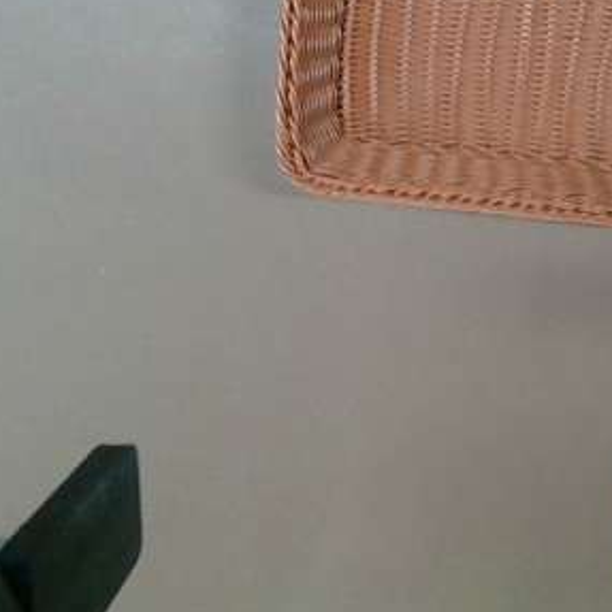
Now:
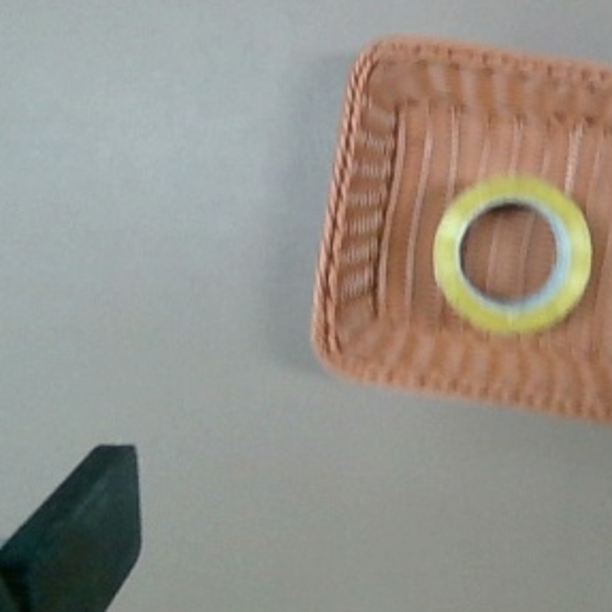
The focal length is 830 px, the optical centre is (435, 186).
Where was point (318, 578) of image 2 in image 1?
[308, 383]
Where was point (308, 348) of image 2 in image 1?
[275, 167]
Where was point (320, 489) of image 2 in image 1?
[303, 302]
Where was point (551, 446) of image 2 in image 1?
[524, 248]
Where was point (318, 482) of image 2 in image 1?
[300, 296]
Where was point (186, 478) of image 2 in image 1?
[172, 300]
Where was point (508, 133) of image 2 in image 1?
out of view
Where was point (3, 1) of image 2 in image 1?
out of view
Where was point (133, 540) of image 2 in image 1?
on the gripper
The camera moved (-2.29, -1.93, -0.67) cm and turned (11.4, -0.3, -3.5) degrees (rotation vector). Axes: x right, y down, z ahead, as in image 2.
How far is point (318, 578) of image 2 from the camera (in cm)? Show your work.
Match in image 1: (308, 383)
Lens distortion: small
Without the rotation = (308, 383) rotated by (-11.4, 0.3, 3.5) degrees = (286, 559)
Parallax in x = 286 - 318 = -32 px
Pixels from centre = 286 - 435 = -149 px
Depth = (focal length * move right - pixels from centre * move ahead) / parallax = (830 * (-2.29) - (-149) * (-0.67)) / (-32) = (-1900.7 - 99.83) / (-32) = -2000.53 / (-32) = 62.5 cm
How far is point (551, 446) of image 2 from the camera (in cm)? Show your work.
Match in image 1: (524, 248)
Lens distortion: small
Without the rotation = (524, 248) rotated by (-11.4, 0.3, 3.5) degrees = (522, 425)
Parallax in x = 522 - 551 = -29 px
Pixels from centre = 522 - 435 = 87 px
Depth = (focal length * move right - pixels from centre * move ahead) / parallax = (830 * (-2.29) - 87 * (-0.67)) / (-29) = (-1900.7 - (-58.29)) / (-29) = -1842.41 / (-29) = 63.5 cm
